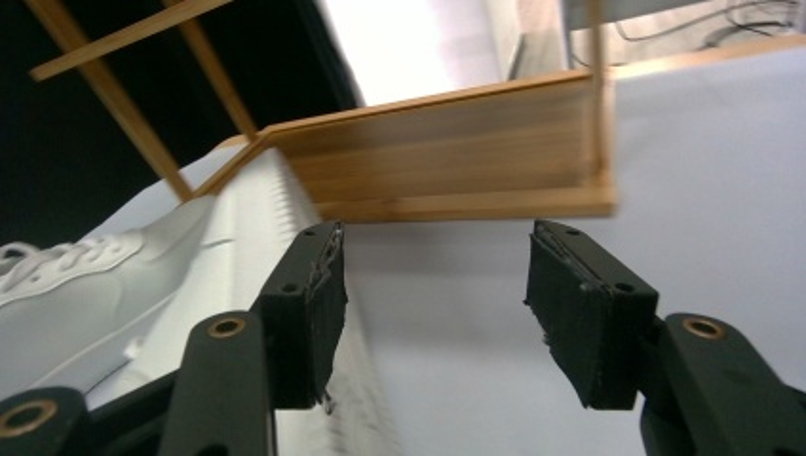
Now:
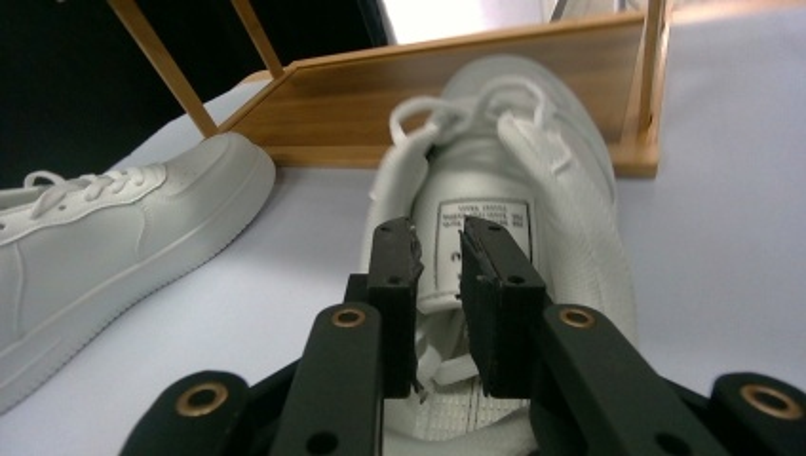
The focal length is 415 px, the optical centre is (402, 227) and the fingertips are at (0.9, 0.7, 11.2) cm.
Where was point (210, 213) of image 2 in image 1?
[189, 276]
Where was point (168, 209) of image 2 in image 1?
[145, 275]
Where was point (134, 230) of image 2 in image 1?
[110, 298]
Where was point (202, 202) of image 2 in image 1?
[181, 265]
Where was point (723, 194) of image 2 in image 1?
[677, 226]
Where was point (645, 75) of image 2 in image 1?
[594, 125]
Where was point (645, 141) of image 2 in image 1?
[600, 182]
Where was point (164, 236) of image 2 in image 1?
[142, 302]
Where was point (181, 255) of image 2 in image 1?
[160, 319]
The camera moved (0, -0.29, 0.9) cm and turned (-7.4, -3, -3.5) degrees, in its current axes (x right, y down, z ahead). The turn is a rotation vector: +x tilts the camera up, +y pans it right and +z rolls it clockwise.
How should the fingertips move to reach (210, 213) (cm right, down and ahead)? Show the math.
Match in image 1: (189, 276)
Lens distortion: small
Corrected for the turn = (189, 276) rotated by (7.4, 3, 3.5) degrees = (216, 210)
Shift in x = 216 - 210 = 6 px, too small to triangulate
Depth ≈ 31.5 cm
Right of the camera = (x - centre x) · depth / focal length = (210 - 402) · 31.5 / 415 = -14.6 cm
Down from the camera = (y - centre y) · depth / focal length = (213 - 227) · 31.5 / 415 = -1.1 cm
Offset = (right, down, depth) - fingertips = (-14.6, -1.1, 31.5) - (0.9, 0.7, 11.2) = (-15.5, -1.8, 20.3) cm
If I closed now, would that point be between the fingertips? no
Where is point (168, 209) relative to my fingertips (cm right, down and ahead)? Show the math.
Match in image 1: (145, 275)
Lens distortion: small
Corrected for the turn = (145, 275) rotated by (7.4, 3, 3.5) degrees = (174, 206)
Shift in x = 174 - 168 = 6 px, too small to triangulate
Depth ≈ 29.8 cm
Right of the camera ≈ -17.0 cm
Down from the camera ≈ -1.3 cm
Offset = (right, down, depth) - fingertips = (-17.0, -1.3, 29.8) - (0.9, 0.7, 11.2) = (-17.9, -2.0, 18.6) cm
If I closed now, would that point be between the fingertips? no
